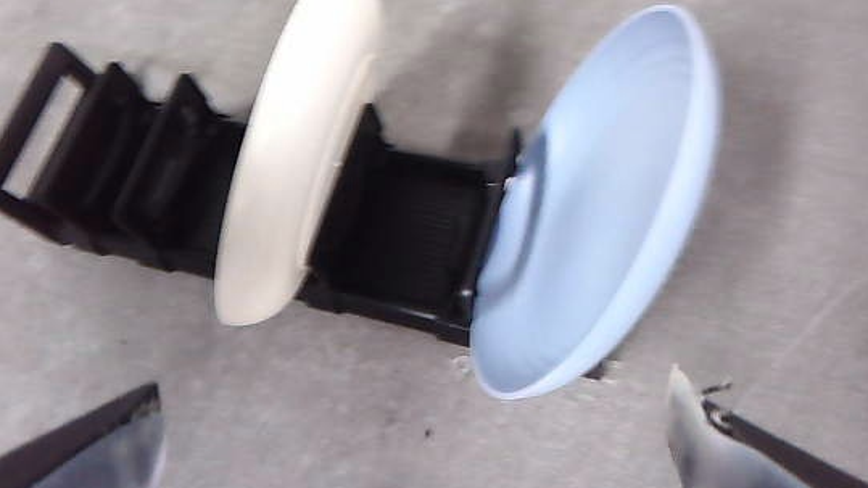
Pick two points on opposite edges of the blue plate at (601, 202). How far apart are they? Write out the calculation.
Real size ≈ 17.9 cm
Edges: (514, 396), (688, 14)
Apparent size = √((688 − 514)² + (396 − 14)²) = 420 px
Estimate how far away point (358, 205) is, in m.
0.46
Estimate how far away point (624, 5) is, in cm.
49.8
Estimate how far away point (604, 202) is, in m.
0.36
